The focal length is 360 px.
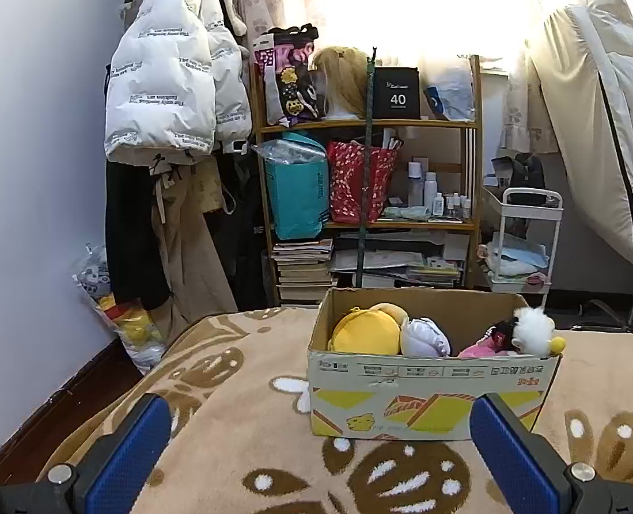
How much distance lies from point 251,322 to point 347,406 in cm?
32.8

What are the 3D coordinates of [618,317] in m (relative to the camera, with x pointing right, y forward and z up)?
(1.134, 0.963, -0.190)

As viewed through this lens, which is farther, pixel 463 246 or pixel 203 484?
pixel 463 246

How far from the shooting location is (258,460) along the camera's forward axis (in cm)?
31.2

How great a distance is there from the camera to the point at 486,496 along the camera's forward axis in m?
0.249

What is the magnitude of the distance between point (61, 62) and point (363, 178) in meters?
1.127

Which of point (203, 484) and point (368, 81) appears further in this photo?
point (368, 81)

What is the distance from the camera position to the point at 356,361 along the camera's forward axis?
0.295 m

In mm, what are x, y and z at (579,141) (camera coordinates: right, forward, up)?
(742, 775, 353)

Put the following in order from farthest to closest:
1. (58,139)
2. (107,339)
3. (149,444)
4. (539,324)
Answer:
1. (107,339)
2. (58,139)
3. (539,324)
4. (149,444)

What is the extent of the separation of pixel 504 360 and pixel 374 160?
2.785ft

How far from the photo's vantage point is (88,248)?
3.466 ft

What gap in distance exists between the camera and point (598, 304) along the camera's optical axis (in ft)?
3.576

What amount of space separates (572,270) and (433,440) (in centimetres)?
138.0

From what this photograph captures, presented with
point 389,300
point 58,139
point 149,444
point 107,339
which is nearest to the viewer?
point 149,444

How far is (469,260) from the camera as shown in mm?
1111

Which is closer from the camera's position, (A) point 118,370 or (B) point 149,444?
(B) point 149,444

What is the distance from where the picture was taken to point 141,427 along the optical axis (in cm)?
8.2

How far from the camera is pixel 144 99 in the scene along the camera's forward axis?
70.4 cm

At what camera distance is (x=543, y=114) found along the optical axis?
1.005m

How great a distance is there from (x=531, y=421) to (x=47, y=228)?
1273 mm

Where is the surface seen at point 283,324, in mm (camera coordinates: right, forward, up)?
(-54, 579, -111)

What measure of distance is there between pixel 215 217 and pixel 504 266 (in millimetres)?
942
